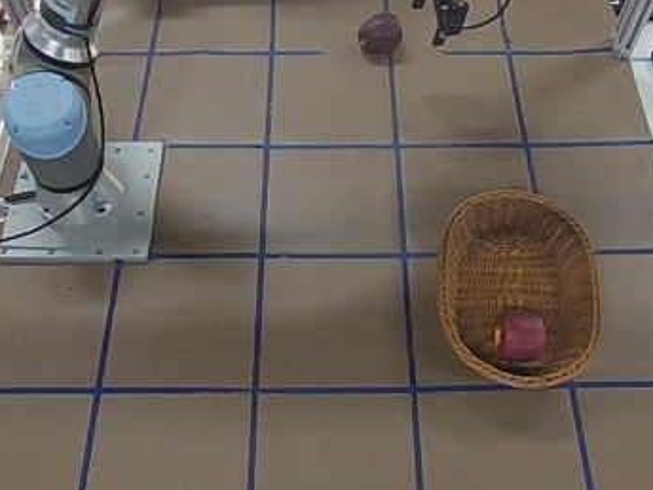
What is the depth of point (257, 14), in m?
1.475
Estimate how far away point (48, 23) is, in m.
1.047
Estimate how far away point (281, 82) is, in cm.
138.2
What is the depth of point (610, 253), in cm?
117.9
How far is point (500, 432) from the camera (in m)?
1.027
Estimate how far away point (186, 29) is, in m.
1.450
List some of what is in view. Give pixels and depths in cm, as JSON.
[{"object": "red apple with yellow spot", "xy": [519, 339], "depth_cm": 100.8}]
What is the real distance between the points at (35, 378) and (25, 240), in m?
0.253
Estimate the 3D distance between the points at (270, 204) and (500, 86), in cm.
52.0
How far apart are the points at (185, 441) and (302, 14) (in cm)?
93.6
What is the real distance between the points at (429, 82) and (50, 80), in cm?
70.1
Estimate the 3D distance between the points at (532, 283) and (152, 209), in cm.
65.5
